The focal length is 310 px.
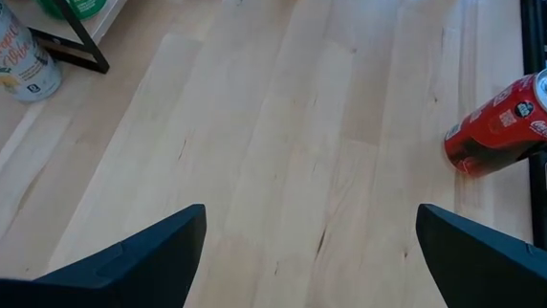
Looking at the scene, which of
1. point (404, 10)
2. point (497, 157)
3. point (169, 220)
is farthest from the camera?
point (404, 10)

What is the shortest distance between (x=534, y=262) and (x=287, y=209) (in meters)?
0.258

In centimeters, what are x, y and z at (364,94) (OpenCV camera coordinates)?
(11.2, -7.3, 37.8)

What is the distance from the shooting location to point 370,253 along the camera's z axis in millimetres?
307

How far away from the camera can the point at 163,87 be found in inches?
13.98

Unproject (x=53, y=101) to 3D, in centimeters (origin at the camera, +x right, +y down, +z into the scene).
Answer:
(-23.7, -5.6, 33.6)

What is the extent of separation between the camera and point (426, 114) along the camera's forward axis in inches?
14.81

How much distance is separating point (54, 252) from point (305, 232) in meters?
0.234

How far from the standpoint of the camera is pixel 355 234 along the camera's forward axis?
0.313m

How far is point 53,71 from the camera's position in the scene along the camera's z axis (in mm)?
327

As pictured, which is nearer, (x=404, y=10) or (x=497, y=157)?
(x=497, y=157)

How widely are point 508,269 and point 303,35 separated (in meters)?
0.381

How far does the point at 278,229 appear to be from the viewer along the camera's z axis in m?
0.308

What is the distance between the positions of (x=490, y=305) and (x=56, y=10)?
38.6 centimetres

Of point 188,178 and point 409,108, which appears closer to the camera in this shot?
point 188,178

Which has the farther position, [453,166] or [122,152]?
[453,166]

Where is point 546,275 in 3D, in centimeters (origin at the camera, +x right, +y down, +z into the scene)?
(5.3, 2.4, 5.8)

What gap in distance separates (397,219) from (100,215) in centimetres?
29.8

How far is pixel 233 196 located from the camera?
0.316 meters

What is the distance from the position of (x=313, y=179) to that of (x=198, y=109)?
0.149 meters

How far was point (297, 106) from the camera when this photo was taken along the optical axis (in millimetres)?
362

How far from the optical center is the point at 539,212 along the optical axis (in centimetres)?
34.0

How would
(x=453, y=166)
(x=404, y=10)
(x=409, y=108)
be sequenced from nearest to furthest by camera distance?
1. (x=453, y=166)
2. (x=409, y=108)
3. (x=404, y=10)
